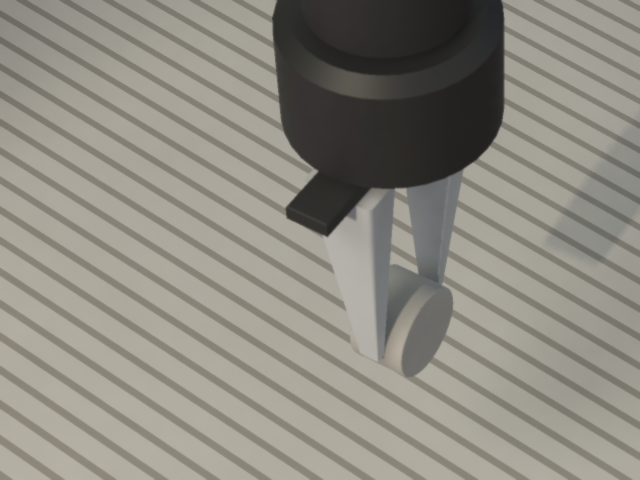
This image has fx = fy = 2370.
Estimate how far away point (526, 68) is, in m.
1.049
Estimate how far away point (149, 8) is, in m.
1.069
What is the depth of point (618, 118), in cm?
103.0
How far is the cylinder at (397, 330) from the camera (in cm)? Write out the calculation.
Real size: about 3.3 cm
Edges: (381, 364), (424, 278)
Size in pixels = sqrt((424 - 381)^2 + (364 - 278)^2) = 96 px
Depth = focal length * real size / size in pixels = 2370 * 3.3 / 96 = 81.5 cm
